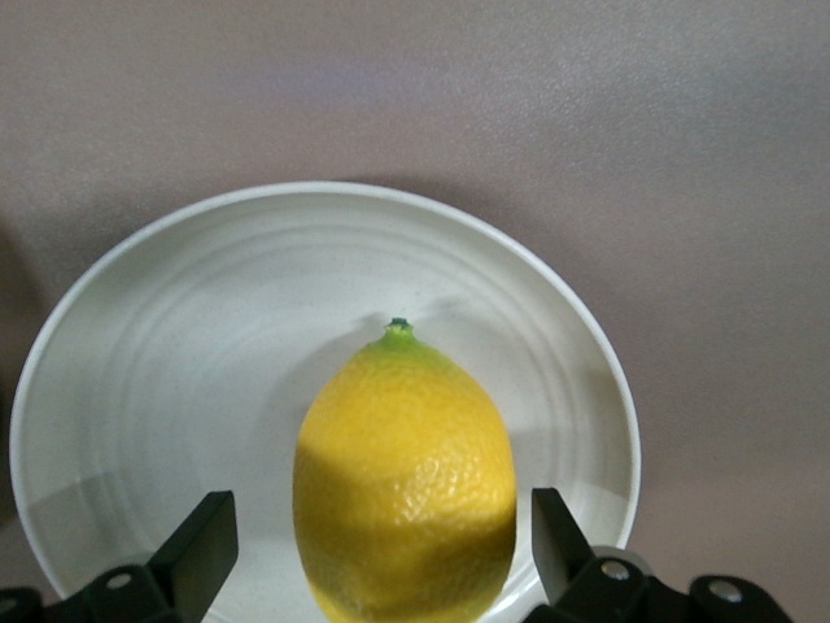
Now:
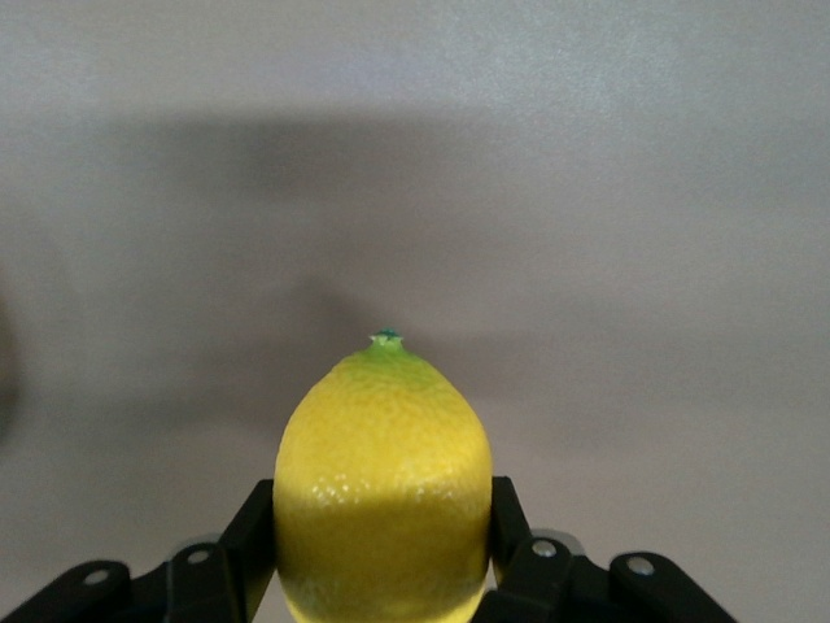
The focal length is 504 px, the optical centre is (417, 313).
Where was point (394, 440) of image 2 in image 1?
moved
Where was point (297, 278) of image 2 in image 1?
out of view
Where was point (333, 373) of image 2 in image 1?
moved
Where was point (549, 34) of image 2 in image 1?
out of view
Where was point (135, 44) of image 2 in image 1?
out of view
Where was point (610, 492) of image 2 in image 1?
out of view
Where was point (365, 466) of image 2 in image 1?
moved
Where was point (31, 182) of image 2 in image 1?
[731, 191]
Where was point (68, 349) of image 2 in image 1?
[723, 406]
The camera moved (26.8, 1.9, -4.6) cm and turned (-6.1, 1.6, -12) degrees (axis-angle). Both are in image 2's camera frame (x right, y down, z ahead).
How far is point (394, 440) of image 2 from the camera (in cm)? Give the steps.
Same point in image 1: it moved, so can't triangulate
Depth ≈ 11.8 cm
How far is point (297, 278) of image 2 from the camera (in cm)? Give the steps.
Same point in image 1: out of view, so can't triangulate
Depth ≈ 22.3 cm
